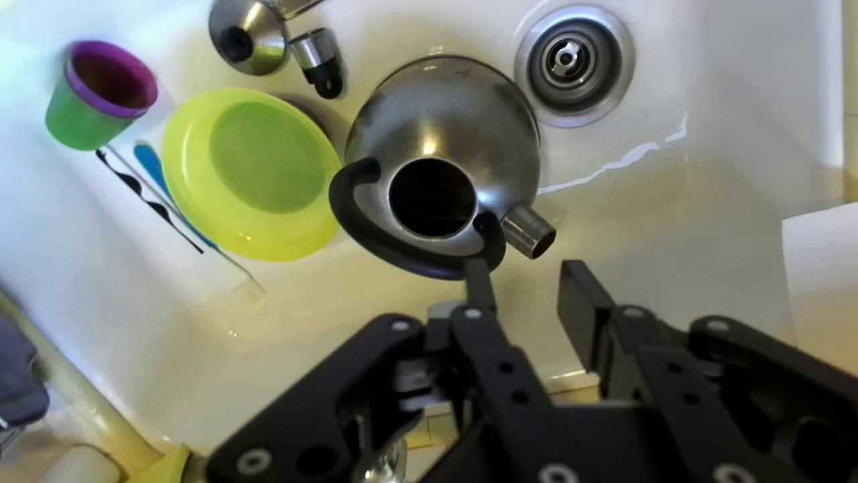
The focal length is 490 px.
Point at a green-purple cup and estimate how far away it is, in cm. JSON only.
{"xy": [93, 100], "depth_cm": 45.3}
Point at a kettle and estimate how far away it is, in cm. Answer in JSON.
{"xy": [449, 106], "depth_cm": 39.7}
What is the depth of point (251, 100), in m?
0.450
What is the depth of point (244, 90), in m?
0.437
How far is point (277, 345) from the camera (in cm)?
66.5
